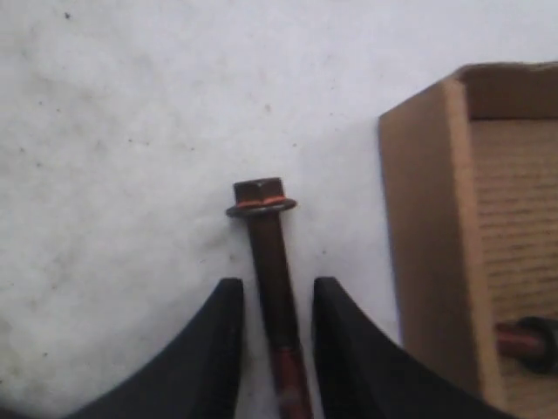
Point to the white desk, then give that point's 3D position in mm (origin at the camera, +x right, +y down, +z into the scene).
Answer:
(121, 122), at (-45, -19, 123)

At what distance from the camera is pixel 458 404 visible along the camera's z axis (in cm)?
6.3

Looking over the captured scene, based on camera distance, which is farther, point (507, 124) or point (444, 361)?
point (507, 124)

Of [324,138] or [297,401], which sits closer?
[297,401]

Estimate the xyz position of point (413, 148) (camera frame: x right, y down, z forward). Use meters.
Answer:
(0.038, -0.012, 0.121)

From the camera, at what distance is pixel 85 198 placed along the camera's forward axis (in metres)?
0.118

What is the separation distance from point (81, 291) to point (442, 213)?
0.098m

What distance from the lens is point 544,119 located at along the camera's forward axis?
16.0cm

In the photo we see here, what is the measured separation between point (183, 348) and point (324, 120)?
0.085 m

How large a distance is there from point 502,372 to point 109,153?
14.5 centimetres

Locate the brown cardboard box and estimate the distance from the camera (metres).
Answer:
[426,235], 0.118 metres

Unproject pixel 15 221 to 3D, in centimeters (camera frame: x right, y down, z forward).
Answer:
(-6.9, 0.8, 11.3)

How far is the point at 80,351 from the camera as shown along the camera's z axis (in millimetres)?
114

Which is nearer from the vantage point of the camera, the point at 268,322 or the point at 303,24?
the point at 268,322

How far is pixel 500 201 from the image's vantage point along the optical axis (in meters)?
0.152

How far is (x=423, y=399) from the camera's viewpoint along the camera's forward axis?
6.5cm

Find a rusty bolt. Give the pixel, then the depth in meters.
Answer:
(264, 231), 0.118 meters

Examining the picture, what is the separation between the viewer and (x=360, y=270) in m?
0.138

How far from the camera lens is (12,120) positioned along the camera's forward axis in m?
0.115

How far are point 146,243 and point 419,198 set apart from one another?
78 millimetres
